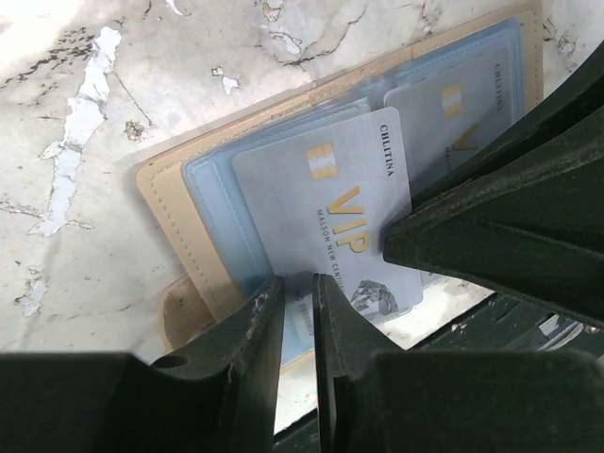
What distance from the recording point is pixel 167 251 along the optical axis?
136 millimetres

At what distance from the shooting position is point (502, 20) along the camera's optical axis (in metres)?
0.15

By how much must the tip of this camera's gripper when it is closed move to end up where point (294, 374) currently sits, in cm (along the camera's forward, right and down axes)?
(3.0, -0.3, 4.4)

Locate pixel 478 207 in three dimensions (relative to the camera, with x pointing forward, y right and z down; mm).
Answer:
(123, 54, -6)

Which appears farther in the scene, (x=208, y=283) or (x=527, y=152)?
(x=208, y=283)

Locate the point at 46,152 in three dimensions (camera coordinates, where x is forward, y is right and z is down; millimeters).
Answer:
(112, -68, -20)

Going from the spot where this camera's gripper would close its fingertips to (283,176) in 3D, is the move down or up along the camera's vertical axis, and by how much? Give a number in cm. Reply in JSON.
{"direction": "up", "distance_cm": 3.7}

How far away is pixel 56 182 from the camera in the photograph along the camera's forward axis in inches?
4.55

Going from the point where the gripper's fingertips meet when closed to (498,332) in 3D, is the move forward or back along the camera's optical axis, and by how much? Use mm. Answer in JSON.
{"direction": "forward", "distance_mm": 85}

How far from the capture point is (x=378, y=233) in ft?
0.50

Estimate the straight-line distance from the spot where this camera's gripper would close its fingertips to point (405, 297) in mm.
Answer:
51

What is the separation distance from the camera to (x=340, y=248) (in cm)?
15.1

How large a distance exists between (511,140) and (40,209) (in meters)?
0.14

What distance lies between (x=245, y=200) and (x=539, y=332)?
22.0 centimetres

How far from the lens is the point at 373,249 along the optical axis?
0.15 m

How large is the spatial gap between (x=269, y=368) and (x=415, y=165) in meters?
0.09

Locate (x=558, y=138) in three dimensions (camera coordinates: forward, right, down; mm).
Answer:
(106, 69, -24)

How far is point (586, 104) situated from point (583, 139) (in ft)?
0.06

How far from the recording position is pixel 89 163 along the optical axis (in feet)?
0.38

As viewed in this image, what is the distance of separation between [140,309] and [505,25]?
0.552ft

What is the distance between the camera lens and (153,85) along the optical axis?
0.12 metres

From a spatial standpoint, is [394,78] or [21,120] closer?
[21,120]

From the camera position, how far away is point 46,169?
114mm

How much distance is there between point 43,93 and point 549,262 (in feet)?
0.50
